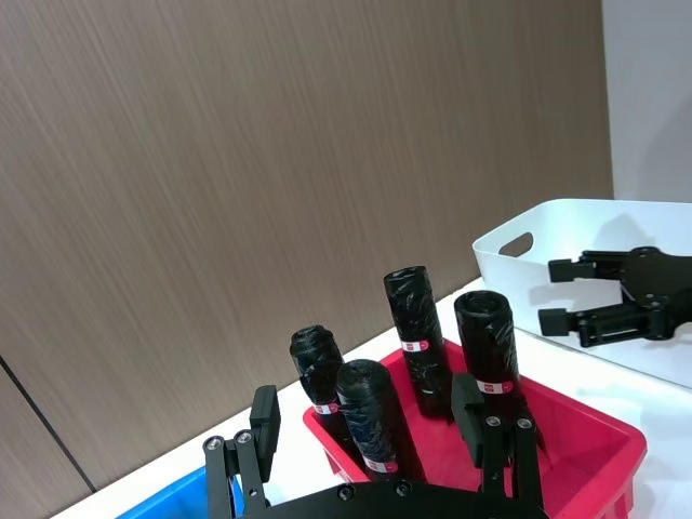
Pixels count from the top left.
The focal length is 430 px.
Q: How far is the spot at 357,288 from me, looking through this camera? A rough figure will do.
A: 630 millimetres
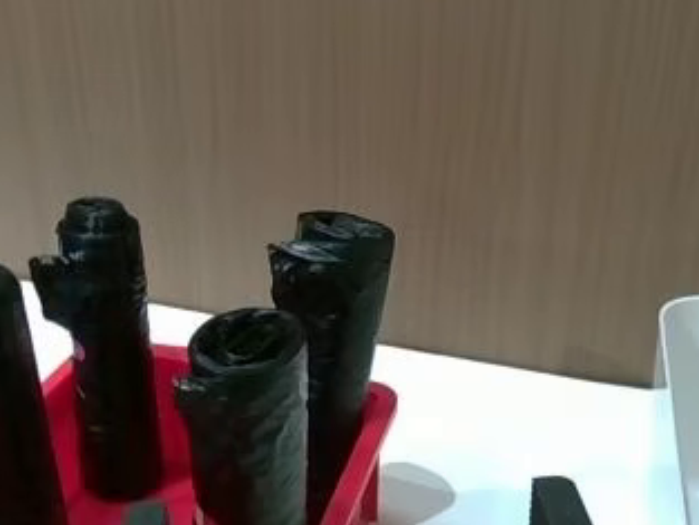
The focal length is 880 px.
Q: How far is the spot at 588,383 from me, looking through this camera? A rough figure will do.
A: 590 millimetres
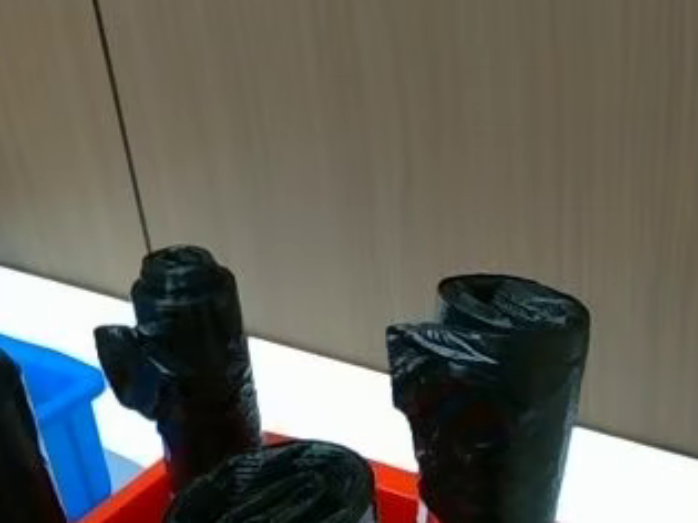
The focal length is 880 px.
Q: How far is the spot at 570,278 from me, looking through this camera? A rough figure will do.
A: 447 millimetres
